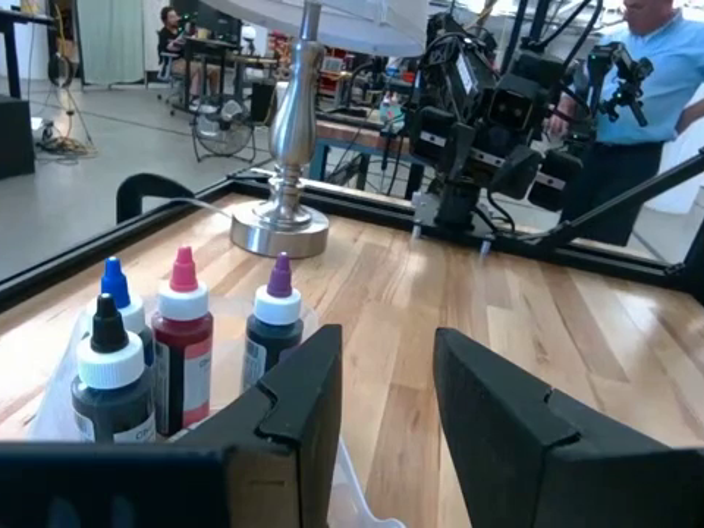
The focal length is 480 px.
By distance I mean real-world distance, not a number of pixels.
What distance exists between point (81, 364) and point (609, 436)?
0.217 metres

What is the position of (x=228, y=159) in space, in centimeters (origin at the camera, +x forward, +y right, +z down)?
(427.7, -111.3, -94.0)

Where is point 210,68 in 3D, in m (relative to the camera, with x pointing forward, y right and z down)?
(4.821, -1.435, -1.983)

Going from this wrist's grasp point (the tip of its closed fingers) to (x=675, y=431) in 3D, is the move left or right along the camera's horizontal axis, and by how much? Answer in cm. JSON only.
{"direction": "right", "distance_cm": 26.3}

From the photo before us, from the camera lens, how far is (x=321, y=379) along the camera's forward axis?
0.077 m

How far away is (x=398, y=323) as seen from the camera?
19.26 inches

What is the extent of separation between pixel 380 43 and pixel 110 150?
428.1 centimetres

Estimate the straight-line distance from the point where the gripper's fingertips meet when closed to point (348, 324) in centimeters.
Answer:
36.1

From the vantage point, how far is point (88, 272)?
475 millimetres

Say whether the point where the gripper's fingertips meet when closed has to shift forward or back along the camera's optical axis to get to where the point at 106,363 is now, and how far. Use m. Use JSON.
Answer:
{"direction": "forward", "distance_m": 0.101}

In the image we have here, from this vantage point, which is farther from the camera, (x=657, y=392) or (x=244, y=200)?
(x=244, y=200)

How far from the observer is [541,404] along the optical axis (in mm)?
69

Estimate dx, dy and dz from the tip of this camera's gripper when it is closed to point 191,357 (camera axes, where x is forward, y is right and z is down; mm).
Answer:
(161, -102, 33)

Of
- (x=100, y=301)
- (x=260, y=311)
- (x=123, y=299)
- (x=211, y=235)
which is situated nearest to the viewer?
(x=100, y=301)

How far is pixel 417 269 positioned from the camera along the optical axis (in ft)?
2.084

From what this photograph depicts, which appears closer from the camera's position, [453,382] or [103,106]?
[453,382]

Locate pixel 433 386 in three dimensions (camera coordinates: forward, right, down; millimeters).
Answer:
(400, 69, 103)

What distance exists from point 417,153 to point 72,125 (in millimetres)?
4628

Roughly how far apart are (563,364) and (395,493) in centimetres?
25.8

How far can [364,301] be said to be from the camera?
0.522 m

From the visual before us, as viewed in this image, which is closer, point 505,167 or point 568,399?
point 568,399

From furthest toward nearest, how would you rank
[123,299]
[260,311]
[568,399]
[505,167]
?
[505,167] > [260,311] > [123,299] > [568,399]

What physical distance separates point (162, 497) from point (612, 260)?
84.7 cm

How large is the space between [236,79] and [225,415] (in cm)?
509.4

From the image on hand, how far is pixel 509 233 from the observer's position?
77.1cm

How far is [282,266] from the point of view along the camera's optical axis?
0.273 meters

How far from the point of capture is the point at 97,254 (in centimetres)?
49.9
